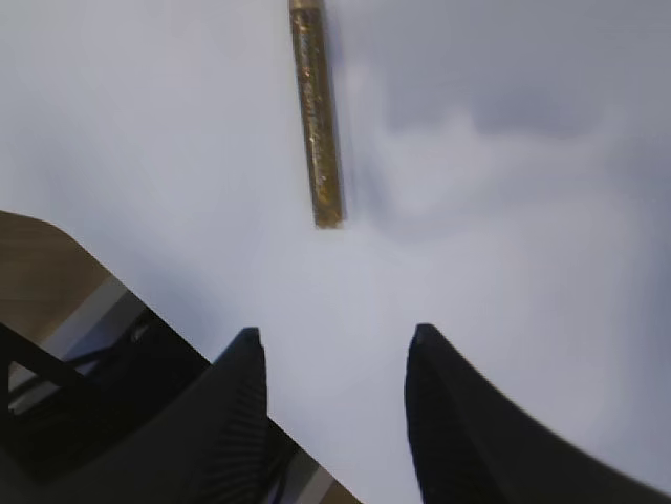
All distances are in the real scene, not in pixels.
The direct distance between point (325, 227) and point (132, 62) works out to 0.129 m.
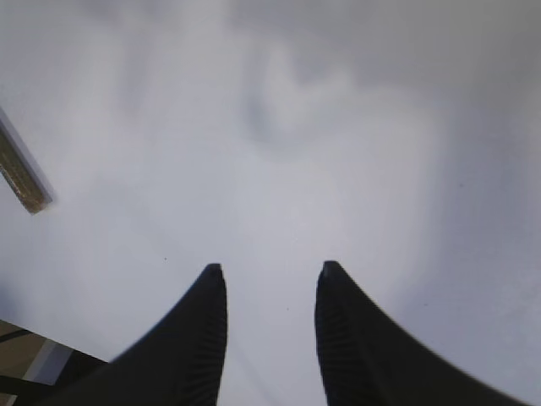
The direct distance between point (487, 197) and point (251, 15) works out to 0.177 m.
